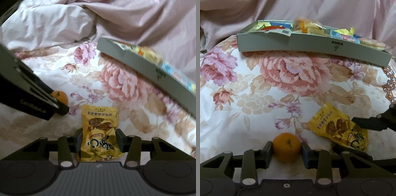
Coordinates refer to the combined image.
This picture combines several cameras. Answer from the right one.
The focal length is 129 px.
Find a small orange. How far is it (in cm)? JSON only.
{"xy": [286, 148], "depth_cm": 13.2}
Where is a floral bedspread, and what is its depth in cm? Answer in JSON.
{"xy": [234, 105], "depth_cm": 20.8}
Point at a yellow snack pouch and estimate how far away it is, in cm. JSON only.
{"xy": [337, 127], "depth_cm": 17.7}
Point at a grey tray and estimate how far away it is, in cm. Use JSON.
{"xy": [311, 45], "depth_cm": 20.4}
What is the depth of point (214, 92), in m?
0.22
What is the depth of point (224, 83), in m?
0.23
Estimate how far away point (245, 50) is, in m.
0.21
